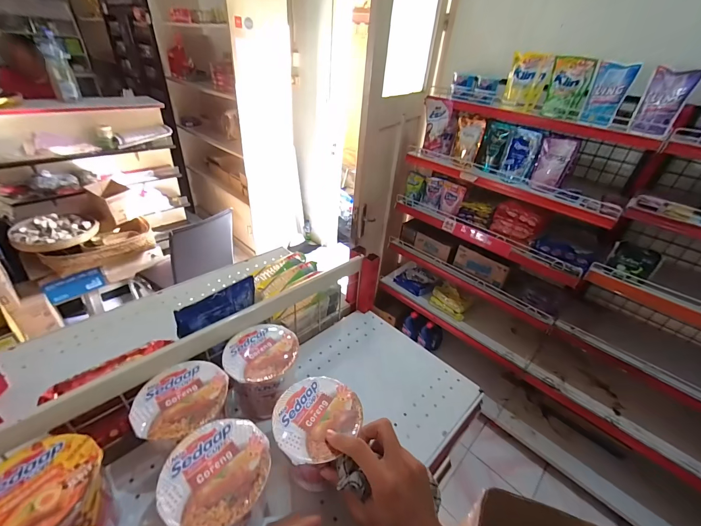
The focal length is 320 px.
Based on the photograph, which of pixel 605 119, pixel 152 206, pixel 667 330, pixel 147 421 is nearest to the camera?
pixel 147 421

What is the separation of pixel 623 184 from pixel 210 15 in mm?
2301

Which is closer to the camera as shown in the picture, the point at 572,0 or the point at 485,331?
the point at 572,0

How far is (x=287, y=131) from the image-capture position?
2.359 metres

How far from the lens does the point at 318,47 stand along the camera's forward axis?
6.730 ft

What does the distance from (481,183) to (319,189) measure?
166.2cm

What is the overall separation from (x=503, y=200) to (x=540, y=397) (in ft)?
3.431

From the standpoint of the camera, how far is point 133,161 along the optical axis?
6.726ft

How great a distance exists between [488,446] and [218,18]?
9.099ft

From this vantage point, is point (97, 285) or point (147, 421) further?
point (97, 285)

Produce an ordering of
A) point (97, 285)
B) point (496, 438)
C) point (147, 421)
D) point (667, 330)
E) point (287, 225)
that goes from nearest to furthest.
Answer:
1. point (147, 421)
2. point (667, 330)
3. point (496, 438)
4. point (97, 285)
5. point (287, 225)

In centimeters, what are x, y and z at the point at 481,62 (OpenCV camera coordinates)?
(62.2, -95.5, 150.6)

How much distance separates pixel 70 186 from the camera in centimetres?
190.2

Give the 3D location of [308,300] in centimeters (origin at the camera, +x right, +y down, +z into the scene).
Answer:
(-8.2, 7.2, 61.7)

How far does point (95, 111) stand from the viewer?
5.920ft

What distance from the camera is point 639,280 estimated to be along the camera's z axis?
40.82 inches

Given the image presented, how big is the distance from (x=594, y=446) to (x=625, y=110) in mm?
1415

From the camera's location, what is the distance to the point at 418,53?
1549 mm

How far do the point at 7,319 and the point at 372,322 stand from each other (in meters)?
1.690

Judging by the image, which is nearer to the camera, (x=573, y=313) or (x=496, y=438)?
(x=573, y=313)

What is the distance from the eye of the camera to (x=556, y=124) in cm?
130.5

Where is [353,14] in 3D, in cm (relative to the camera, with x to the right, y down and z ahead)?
(1.8, -147.4, 187.6)

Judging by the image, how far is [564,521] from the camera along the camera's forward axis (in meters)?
0.688
